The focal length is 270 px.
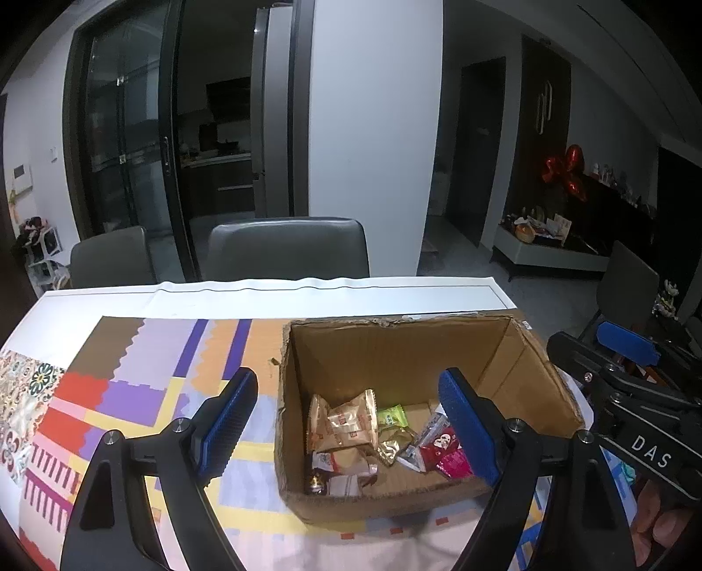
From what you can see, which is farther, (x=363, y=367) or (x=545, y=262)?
(x=545, y=262)

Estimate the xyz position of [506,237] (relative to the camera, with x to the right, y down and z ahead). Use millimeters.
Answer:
(1364, -527, 1991)

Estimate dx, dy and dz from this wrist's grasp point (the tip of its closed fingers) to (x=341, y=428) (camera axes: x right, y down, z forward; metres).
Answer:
(-0.006, 0.096, 0.120)

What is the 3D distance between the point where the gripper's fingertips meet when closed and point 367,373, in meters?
0.144

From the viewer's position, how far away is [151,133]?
93.8 cm

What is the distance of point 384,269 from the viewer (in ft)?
4.748

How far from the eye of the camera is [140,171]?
3.426 feet

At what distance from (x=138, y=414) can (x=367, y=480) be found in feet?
1.038

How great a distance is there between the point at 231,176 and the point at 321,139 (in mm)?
2233

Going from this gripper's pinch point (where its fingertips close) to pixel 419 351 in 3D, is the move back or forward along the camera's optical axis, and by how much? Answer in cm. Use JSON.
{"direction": "forward", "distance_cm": 12.5}

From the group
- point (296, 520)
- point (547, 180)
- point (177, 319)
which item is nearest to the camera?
point (296, 520)

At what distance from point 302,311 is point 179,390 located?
0.252 metres

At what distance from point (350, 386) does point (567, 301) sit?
2.516 metres

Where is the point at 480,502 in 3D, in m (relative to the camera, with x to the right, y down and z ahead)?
(0.147, 0.225, 0.208)

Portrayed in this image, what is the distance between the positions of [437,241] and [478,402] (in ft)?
8.944

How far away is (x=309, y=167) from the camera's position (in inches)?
43.04

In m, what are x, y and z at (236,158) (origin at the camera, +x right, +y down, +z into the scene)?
(-1.261, -1.592, 2.595)

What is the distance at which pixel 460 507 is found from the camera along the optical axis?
0.208 m

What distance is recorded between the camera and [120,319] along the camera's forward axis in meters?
0.423

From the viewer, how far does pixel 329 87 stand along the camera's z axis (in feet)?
2.895

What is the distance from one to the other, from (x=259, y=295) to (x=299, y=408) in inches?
12.41

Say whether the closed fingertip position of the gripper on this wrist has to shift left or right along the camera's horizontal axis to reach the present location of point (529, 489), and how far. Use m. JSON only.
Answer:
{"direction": "right", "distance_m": 0.049}

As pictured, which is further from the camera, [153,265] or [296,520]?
[153,265]

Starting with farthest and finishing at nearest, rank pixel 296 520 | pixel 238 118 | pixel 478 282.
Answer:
pixel 238 118, pixel 478 282, pixel 296 520

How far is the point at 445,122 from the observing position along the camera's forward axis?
8.670 feet

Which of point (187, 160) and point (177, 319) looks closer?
point (177, 319)

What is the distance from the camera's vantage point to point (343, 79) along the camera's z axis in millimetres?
863
